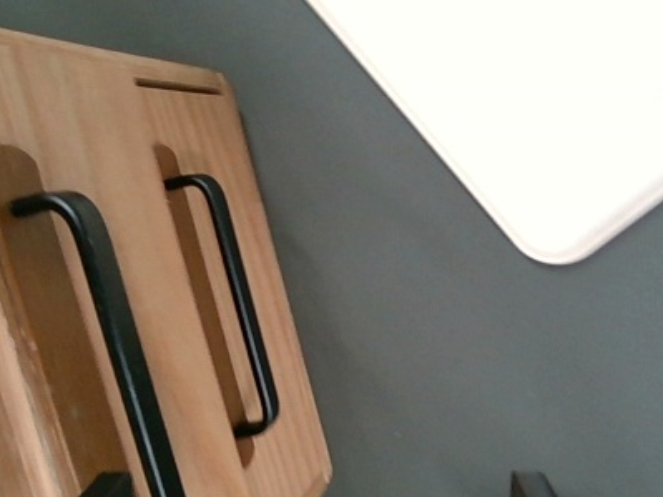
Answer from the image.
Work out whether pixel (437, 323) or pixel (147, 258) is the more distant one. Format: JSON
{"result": "pixel (437, 323)"}
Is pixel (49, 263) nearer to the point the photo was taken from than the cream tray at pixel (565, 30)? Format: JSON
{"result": true}
